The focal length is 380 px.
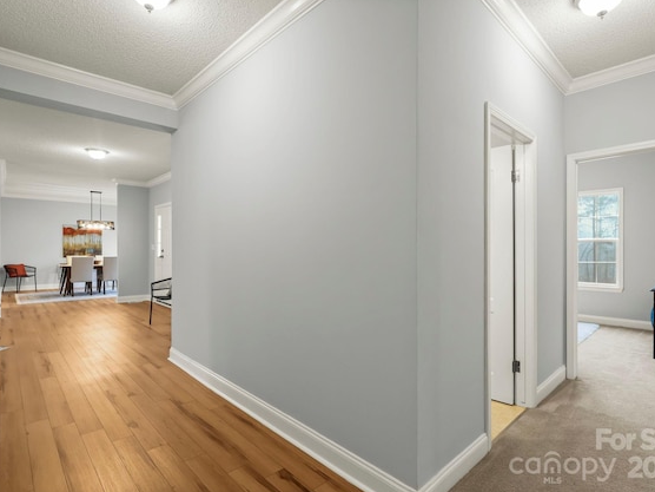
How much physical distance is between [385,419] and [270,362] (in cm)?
96

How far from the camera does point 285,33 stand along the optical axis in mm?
2313

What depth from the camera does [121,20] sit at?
2.42 meters

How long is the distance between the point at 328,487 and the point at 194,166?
270 cm

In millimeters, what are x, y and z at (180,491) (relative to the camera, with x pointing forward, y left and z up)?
(1837, 705, -1181)

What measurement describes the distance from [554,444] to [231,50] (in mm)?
3312

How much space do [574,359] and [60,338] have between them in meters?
5.82

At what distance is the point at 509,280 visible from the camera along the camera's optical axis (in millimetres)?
2724

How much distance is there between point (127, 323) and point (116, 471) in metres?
4.21

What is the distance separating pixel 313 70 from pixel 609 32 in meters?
2.02

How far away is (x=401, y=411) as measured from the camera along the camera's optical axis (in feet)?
5.51

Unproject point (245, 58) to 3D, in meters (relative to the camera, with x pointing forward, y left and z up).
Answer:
(2.68, 0.58, 1.32)

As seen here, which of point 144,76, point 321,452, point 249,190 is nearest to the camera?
point 321,452

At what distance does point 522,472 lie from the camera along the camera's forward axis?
190cm

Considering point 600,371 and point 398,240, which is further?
point 600,371

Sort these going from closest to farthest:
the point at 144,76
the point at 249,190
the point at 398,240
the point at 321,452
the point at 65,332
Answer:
1. the point at 398,240
2. the point at 321,452
3. the point at 249,190
4. the point at 144,76
5. the point at 65,332

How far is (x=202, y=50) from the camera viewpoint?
276cm

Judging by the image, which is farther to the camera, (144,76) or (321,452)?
(144,76)

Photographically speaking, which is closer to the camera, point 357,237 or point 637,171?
point 357,237

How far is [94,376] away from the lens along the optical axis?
3.40 meters

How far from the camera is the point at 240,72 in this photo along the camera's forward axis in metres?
2.73

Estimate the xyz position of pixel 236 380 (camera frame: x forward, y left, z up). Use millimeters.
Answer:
(2799, 671, -991)

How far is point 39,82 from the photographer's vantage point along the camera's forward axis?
2.96m
